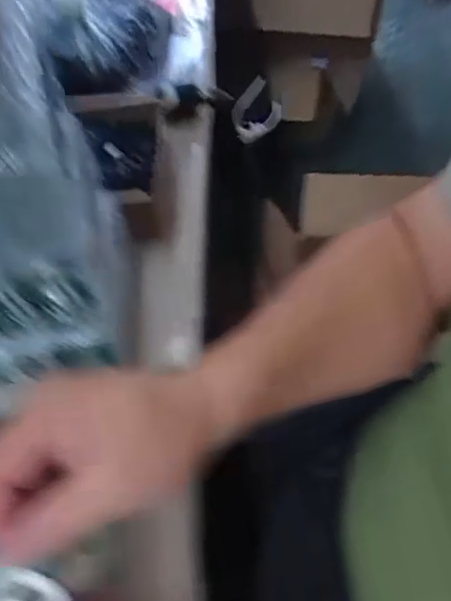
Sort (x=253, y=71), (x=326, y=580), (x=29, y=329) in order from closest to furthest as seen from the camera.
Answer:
(x=29, y=329)
(x=326, y=580)
(x=253, y=71)

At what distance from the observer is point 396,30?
5.771 ft

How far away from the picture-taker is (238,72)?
52.92 inches

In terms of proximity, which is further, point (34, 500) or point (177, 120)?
point (177, 120)

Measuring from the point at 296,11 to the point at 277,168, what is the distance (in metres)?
0.567

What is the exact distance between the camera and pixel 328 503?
1.494ft

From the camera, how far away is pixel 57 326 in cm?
35.5

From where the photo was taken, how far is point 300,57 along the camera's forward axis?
139.1cm

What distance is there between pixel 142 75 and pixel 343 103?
43.35 inches

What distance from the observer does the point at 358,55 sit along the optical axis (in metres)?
1.469

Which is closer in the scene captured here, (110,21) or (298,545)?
(298,545)

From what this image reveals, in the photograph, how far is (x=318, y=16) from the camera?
51.97 inches

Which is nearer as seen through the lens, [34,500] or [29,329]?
[34,500]

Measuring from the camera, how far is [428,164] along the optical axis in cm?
200.6

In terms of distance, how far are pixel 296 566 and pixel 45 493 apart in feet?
0.989

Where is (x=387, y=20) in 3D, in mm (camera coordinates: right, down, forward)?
(526, -899, 1727)

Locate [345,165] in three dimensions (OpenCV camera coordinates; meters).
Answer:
(0.448, -0.491, 1.931)

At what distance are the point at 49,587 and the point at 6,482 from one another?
71 mm

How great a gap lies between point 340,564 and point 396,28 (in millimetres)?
1800

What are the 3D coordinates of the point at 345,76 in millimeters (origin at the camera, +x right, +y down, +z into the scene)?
(346, -632, 1511)

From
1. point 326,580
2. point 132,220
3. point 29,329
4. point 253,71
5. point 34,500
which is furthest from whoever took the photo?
point 253,71

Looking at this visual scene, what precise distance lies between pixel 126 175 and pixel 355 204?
701 mm

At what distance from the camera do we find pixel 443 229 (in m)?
0.333
